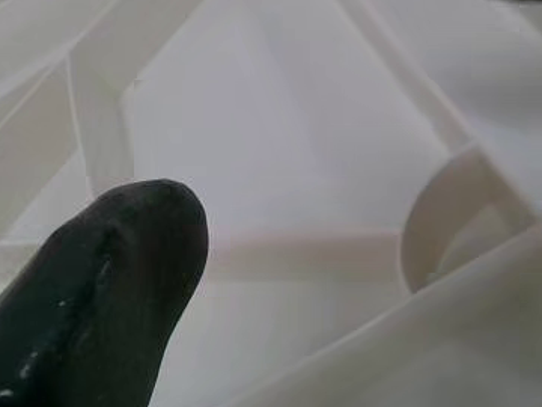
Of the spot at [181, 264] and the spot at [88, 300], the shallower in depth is the spot at [88, 300].
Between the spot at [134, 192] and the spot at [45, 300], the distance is 28 mm.
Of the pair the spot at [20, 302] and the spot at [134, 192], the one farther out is the spot at [134, 192].
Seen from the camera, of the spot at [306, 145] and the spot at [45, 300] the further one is the spot at [306, 145].
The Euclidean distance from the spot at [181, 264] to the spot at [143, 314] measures 17 mm.
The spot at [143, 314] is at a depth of 81 mm.
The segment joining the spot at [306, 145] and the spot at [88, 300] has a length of 112 mm.
